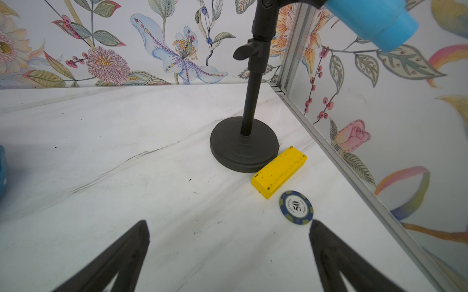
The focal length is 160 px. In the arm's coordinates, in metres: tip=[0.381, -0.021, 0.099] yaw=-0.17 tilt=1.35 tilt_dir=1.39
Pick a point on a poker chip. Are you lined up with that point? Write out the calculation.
Poker chip: pixel (296, 207)
Where the gripper would land if lowered vertically: (222, 277)
Offset right in the image ~ 0.088 m
Offset up in the image ~ 0.066 m
Image right, in the arm's axes = (cos(yaw), sin(yaw)) = (cos(-0.17), sin(-0.17)) = (0.986, -0.169)
Image up, in the arm's axes = (-sin(yaw), cos(yaw)) = (0.169, 0.986)
Move = offset right * image right + offset up * image up = 0.088 * (0.986, -0.169) + 0.066 * (0.169, 0.986) = (0.098, 0.050) m
New position = tip + move = (0.381, -0.021) + (0.098, 0.050) = (0.479, 0.029) m
Length of the move = sqrt(0.098**2 + 0.050**2) = 0.110 m
Lined up (within 0.02 m)? 0.110 >= 0.02, so no
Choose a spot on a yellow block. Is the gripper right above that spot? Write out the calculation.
Yellow block: pixel (279, 171)
Where the gripper would land if lowered vertically: (222, 277)
Offset right in the image ~ 0.073 m
Offset up in the image ~ 0.107 m
Image right, in the arm's axes = (cos(yaw), sin(yaw)) = (cos(-0.17), sin(-0.17)) = (0.986, -0.169)
Image up, in the arm's axes = (-sin(yaw), cos(yaw)) = (0.169, 0.986)
Move = offset right * image right + offset up * image up = 0.073 * (0.986, -0.169) + 0.107 * (0.169, 0.986) = (0.090, 0.093) m
New position = tip + move = (0.381, -0.021) + (0.090, 0.093) = (0.471, 0.072) m
Length of the move = sqrt(0.090**2 + 0.093**2) = 0.129 m
Lined up (within 0.02 m)? 0.129 >= 0.02, so no
